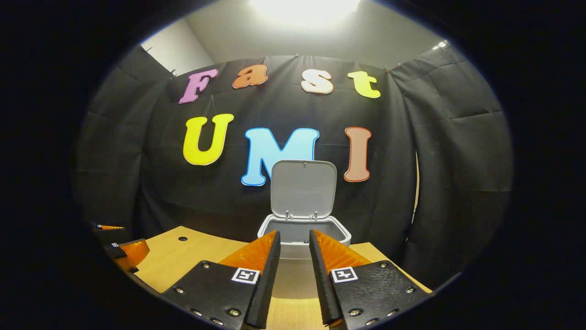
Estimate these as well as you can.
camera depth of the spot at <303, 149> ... 24.3 inches
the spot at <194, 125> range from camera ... 23.8 inches
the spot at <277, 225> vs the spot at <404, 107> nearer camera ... the spot at <277, 225>
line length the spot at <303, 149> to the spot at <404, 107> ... 26.6 inches
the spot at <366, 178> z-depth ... 26.2 inches
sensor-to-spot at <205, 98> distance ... 24.8 inches
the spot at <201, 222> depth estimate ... 24.4 inches
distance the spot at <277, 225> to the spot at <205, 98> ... 33.0 inches
